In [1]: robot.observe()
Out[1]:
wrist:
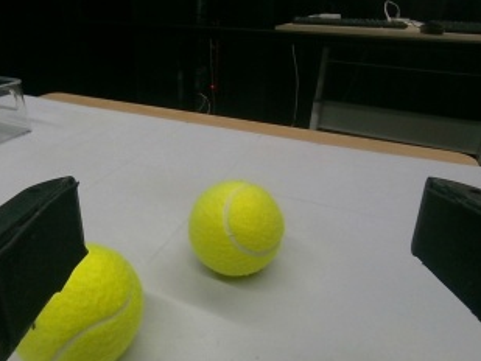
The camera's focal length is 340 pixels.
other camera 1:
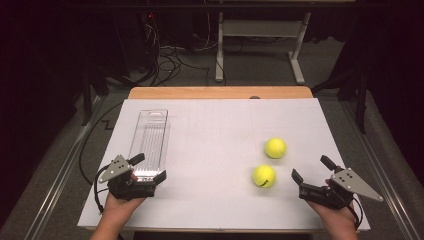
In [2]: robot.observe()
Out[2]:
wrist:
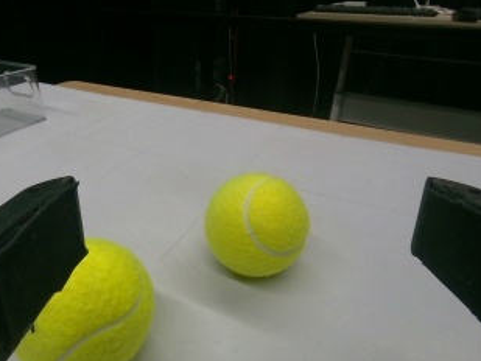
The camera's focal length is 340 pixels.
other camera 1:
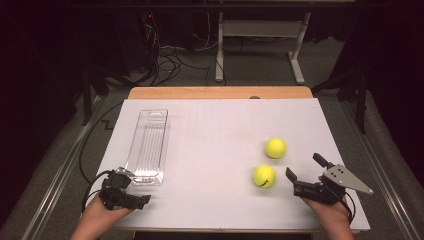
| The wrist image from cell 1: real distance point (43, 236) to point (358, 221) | 28.1 centimetres |
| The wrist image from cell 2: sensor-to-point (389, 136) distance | 46.8 centimetres |
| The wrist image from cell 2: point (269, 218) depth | 19.0 centimetres |
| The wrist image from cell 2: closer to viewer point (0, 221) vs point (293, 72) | Point (0, 221) |
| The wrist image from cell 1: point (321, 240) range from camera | 28.2 centimetres |
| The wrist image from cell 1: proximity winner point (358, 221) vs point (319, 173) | Point (358, 221) |
